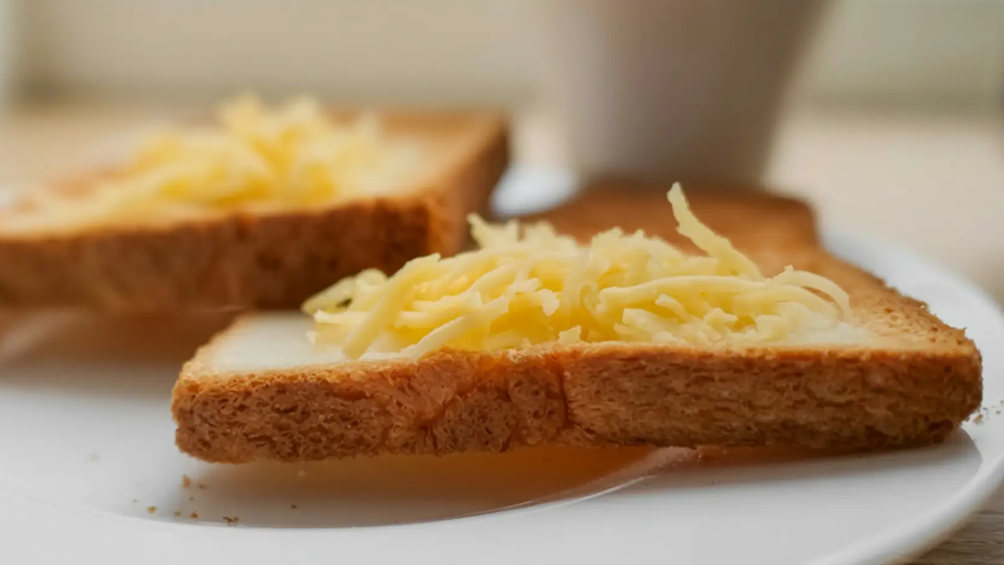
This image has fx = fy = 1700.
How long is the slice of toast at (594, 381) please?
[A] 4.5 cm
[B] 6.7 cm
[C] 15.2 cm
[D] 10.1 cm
D
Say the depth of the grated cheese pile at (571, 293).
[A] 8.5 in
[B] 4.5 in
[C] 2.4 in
A
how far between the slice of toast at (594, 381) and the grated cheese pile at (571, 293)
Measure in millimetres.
12 mm
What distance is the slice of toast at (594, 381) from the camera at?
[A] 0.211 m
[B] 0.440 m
A
